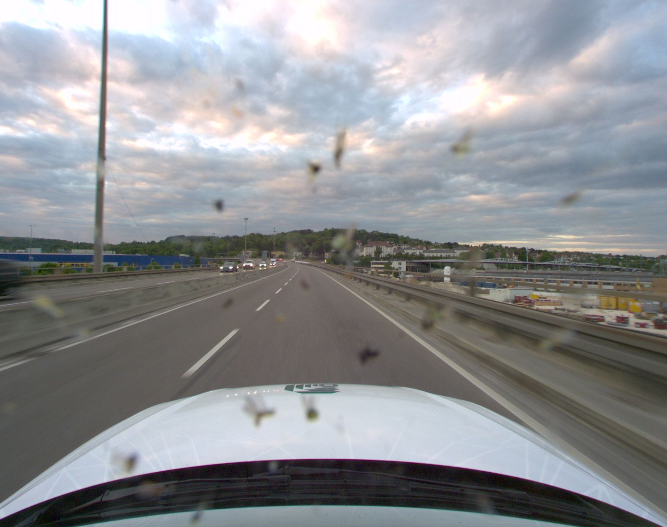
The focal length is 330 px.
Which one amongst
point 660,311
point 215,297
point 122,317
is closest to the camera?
point 122,317

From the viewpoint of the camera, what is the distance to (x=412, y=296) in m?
10.7

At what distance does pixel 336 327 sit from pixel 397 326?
1397mm

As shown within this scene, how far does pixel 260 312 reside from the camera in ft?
32.1

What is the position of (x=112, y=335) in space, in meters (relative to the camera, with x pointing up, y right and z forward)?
(-1.54, -4.83, 6.81)

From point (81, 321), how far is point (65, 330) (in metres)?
0.90

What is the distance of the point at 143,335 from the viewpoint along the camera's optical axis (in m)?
6.71

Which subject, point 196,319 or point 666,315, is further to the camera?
point 666,315

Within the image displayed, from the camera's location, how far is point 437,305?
841 centimetres

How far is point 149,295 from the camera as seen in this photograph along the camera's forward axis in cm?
1130

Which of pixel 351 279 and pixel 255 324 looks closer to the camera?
pixel 255 324

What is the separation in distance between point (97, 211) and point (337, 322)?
31896 mm

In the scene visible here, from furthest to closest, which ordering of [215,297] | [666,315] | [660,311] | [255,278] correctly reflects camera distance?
[660,311]
[666,315]
[255,278]
[215,297]

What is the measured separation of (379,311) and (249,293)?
819cm

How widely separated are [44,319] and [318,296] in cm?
972

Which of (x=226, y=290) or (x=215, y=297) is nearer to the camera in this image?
(x=215, y=297)

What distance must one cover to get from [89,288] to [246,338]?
1591cm

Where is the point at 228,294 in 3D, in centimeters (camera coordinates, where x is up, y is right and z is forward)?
(-147, -510, 1556)

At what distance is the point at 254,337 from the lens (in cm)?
661

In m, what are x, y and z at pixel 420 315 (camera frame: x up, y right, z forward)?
(-1.22, 2.06, 8.15)

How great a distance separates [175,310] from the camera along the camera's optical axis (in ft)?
33.2

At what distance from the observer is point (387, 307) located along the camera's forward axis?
35.1 feet

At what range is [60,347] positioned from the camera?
5667 millimetres
